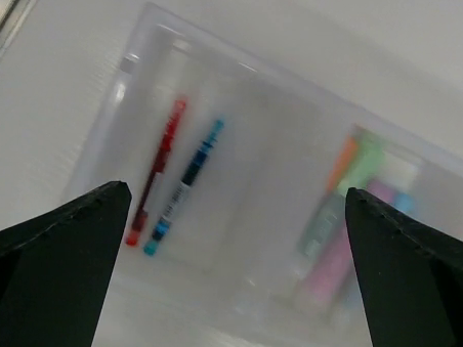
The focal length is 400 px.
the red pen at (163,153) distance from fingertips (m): 0.154
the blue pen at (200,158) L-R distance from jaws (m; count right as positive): -0.032
